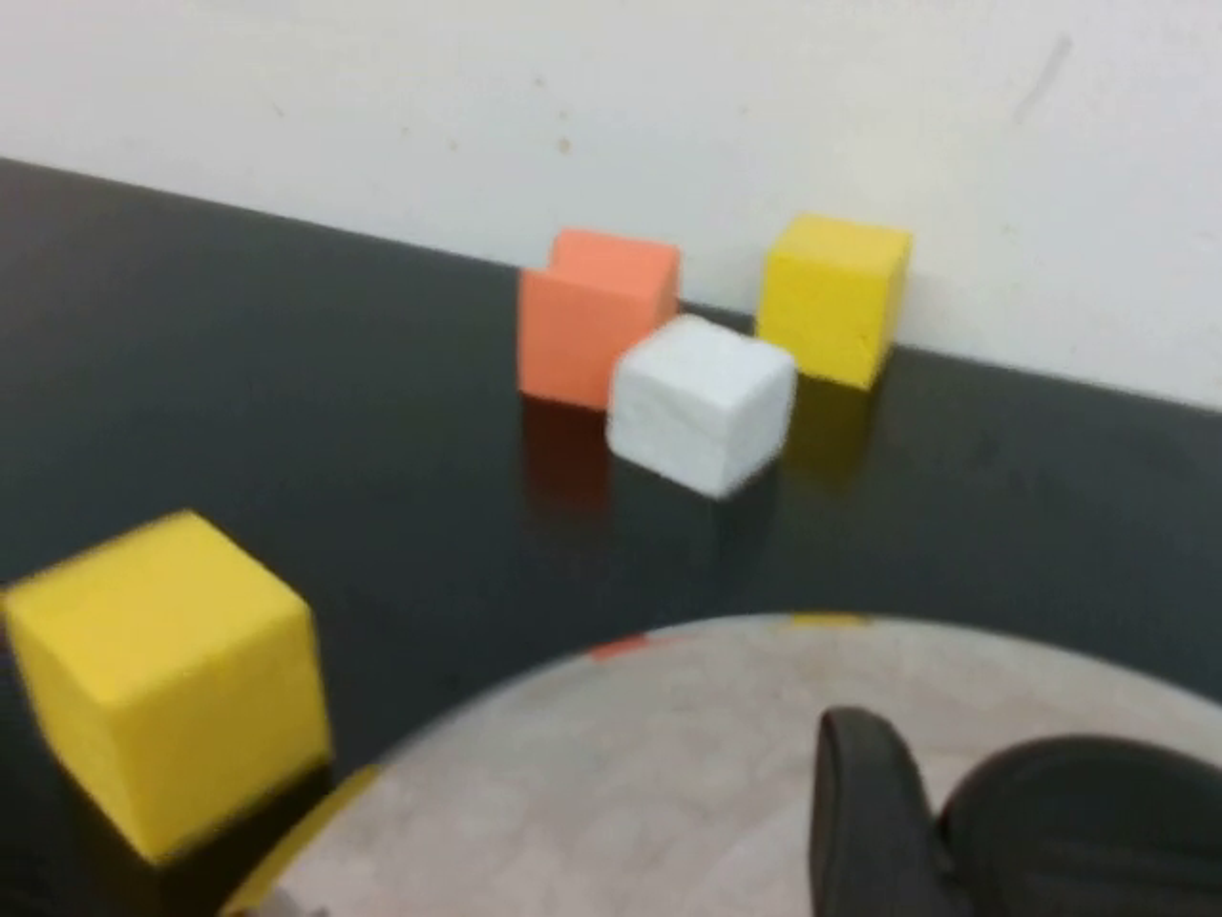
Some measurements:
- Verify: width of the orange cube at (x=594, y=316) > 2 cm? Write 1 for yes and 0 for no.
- 1
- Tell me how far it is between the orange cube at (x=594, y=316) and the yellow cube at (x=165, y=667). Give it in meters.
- About 0.164 m apart.
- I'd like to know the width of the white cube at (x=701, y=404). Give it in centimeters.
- Close to 4.9 cm.
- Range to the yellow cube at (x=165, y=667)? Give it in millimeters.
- Its depth is about 175 mm.
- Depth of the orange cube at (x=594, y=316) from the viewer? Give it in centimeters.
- Depth: 30.8 cm.
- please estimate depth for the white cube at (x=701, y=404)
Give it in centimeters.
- Approximately 28.1 cm.
